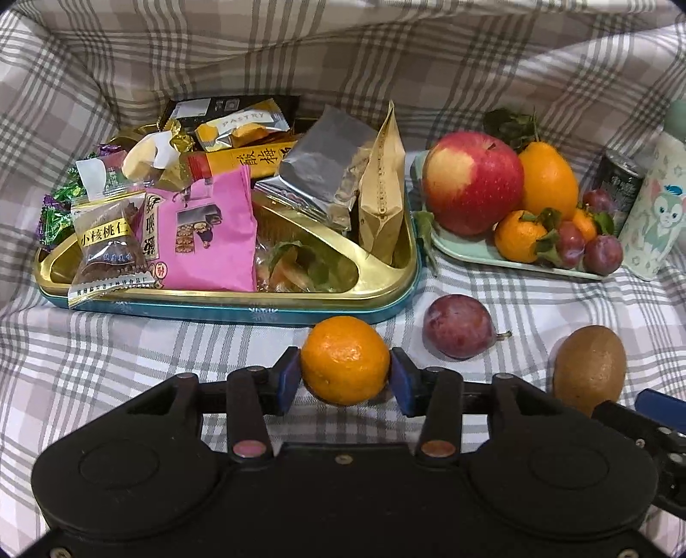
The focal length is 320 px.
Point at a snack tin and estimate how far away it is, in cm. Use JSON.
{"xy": [214, 296], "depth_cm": 16.7}
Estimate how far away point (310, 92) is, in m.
0.267
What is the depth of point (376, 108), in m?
0.263
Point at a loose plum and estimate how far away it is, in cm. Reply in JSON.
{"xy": [458, 326], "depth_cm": 16.3}
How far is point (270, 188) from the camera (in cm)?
18.2
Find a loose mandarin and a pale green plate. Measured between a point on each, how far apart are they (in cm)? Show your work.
Loose mandarin: pixel (345, 361), depth ≈ 13.0 cm
Pale green plate: pixel (471, 258), depth ≈ 20.8 cm
Offset across the image ≈ 10.0 cm
Depth offset = 20.8 - 13.0 = 7.8 cm
Straight-line distance = sqrt(offset across the image^2 + depth offset^2) = sqrt(10.0^2 + 7.8^2) = 12.7 cm
